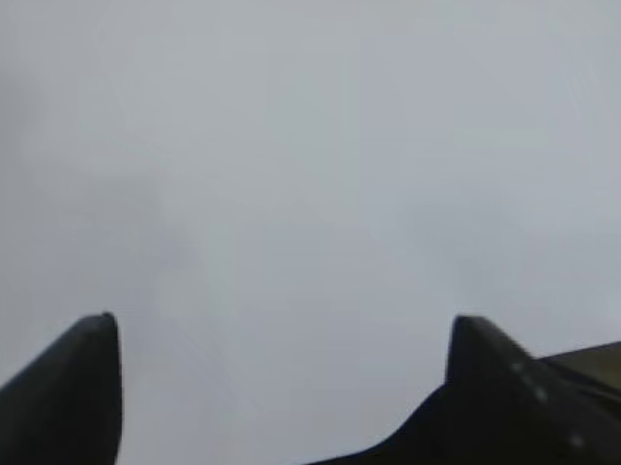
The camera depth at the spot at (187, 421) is 337 mm.
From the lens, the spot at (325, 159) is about 363 mm away.
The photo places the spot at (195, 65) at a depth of 363 mm.
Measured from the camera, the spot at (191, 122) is 358 mm away.
